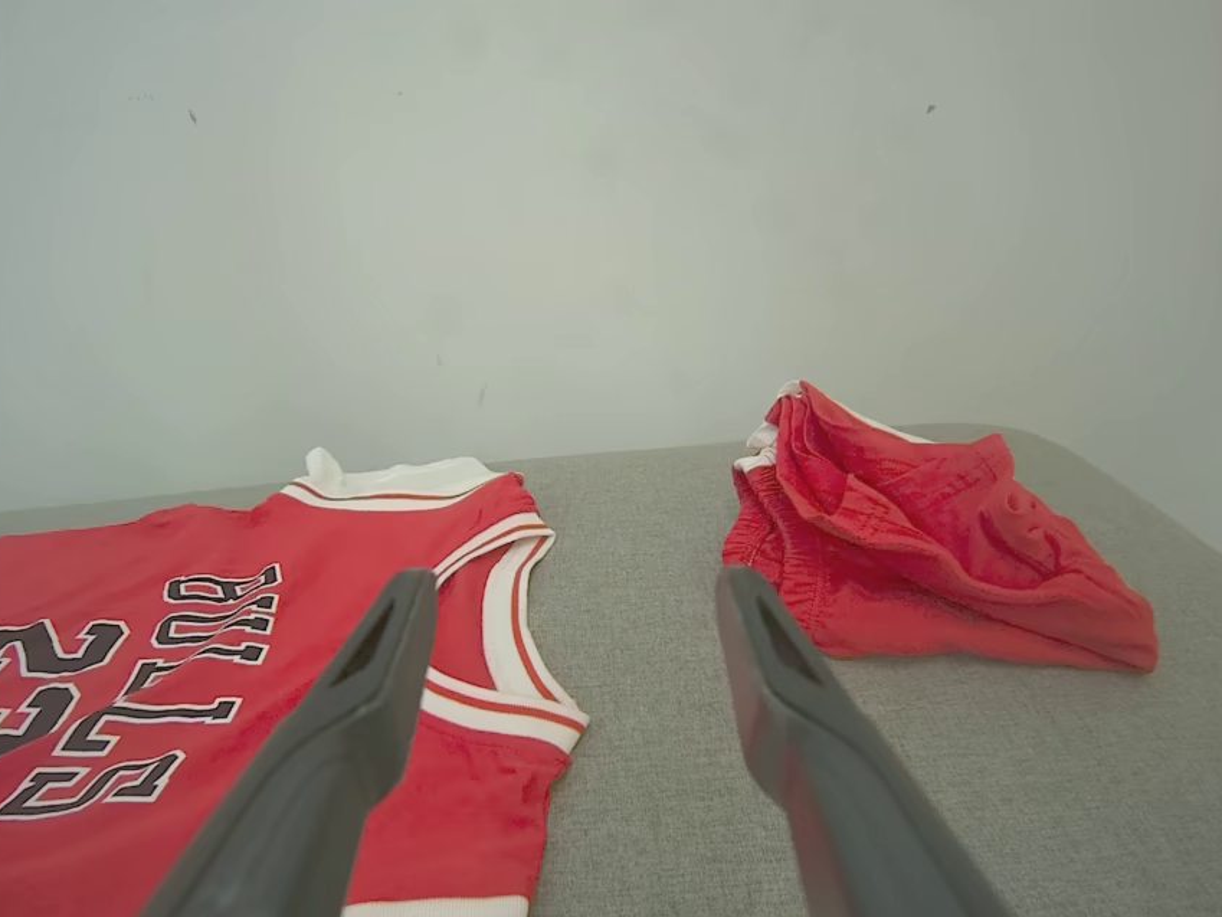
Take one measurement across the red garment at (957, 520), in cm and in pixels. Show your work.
Actual size ≈ 9.6 cm
Edge pixels: (921, 654), (980, 440)
Apparent size = √((980 - 921)² + (654 - 440)²) = 222 px
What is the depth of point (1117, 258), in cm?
58.0
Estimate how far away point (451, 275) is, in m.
0.573
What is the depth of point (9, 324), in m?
0.580
